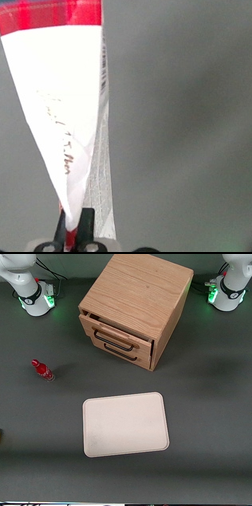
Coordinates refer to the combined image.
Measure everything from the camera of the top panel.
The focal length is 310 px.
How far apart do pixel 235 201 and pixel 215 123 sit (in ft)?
0.588

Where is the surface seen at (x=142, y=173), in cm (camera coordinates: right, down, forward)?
(3.3, 9.4, 62.4)

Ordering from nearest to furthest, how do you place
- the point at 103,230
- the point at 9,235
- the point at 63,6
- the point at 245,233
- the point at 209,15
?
the point at 63,6 → the point at 103,230 → the point at 209,15 → the point at 9,235 → the point at 245,233

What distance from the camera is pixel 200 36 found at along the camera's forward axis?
560mm

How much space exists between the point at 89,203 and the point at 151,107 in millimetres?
443

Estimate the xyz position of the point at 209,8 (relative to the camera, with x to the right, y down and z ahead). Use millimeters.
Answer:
(144, -205, 549)

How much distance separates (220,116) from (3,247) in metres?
0.519

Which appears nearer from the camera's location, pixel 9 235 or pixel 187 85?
pixel 187 85

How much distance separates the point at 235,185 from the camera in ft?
2.153

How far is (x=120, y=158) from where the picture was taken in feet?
1.999

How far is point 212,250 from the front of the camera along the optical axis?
0.697 metres

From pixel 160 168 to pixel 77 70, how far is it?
523 millimetres

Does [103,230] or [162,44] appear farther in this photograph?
[162,44]

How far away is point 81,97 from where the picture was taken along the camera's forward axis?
12.3 centimetres

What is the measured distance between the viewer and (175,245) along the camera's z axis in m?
0.683

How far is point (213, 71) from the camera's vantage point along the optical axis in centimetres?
58.2

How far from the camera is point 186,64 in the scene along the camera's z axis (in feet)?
1.877

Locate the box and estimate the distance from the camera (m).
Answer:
[58,80], 0.121 m
